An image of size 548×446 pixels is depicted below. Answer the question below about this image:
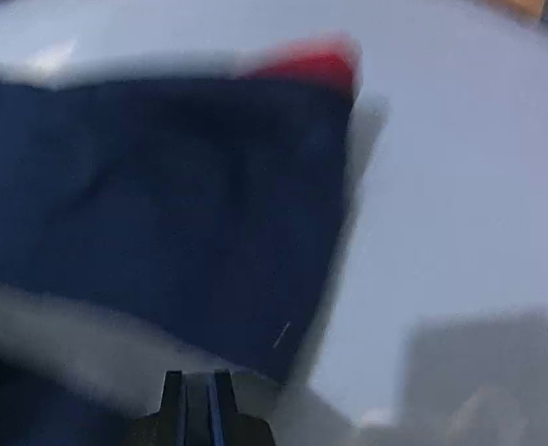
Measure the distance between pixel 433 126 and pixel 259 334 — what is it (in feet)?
0.58

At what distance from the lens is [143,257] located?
0.16 metres

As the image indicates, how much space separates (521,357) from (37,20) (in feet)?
1.86

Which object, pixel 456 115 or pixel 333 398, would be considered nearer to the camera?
pixel 333 398

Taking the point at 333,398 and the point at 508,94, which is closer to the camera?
the point at 333,398

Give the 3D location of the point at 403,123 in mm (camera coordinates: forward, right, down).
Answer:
(244, 83, -63)

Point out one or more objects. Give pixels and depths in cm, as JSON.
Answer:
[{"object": "navy garment", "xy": [117, 196], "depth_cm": 17.2}]

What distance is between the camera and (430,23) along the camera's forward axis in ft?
1.07

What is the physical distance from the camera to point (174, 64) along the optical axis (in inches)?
11.66

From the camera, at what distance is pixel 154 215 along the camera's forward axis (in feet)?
0.55

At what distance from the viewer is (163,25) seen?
0.34m

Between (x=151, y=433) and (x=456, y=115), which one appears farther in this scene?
(x=456, y=115)

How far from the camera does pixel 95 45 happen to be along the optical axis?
1.097 feet

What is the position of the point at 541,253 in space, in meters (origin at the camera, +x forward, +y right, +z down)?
(0.188, 0.149, 0.010)

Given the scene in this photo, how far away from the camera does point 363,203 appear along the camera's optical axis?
8.20 inches

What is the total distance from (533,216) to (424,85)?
119 mm

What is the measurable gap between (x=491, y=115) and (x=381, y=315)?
17.7 centimetres

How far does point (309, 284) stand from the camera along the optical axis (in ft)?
0.55
